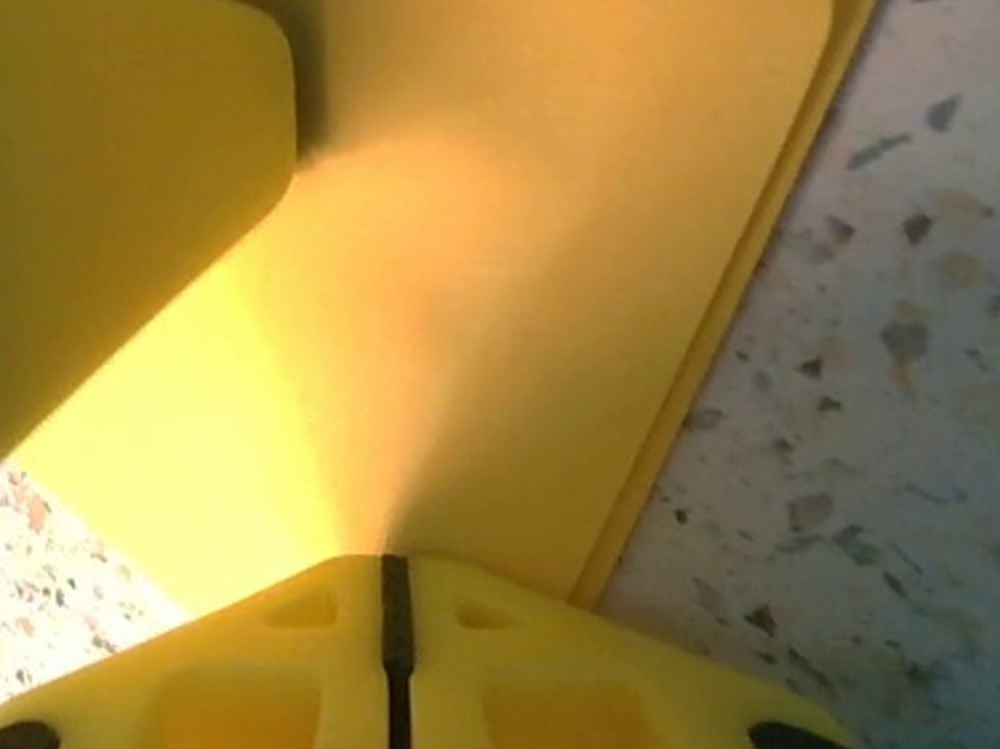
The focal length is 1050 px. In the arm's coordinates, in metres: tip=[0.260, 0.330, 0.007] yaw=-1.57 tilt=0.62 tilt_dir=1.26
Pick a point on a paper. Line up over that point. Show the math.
Paper: pixel (542, 107)
Spot straight below the gripper: (409, 606)
Gap right in the image ~ 0.012 m
Gap up in the image ~ 0.046 m
Image right, in the arm's axes = (cos(yaw), sin(yaw)) = (cos(-1.57), sin(-1.57)) = (0.001, -1.000)
Image up, in the arm's axes = (-sin(yaw), cos(yaw)) = (1.000, 0.001)
Move = gap right * image right + gap up * image up = 0.012 * (0.001, -1.000) + 0.046 * (1.000, 0.001) = (0.046, -0.012) m
New position = tip + move = (0.260, 0.330) + (0.046, -0.012) = (0.306, 0.318) m
Length of the move = sqrt(0.046**2 + (-0.012)**2) = 0.048 m
Lined up before the move (within 0.02 m)? 0.048 >= 0.02, so no
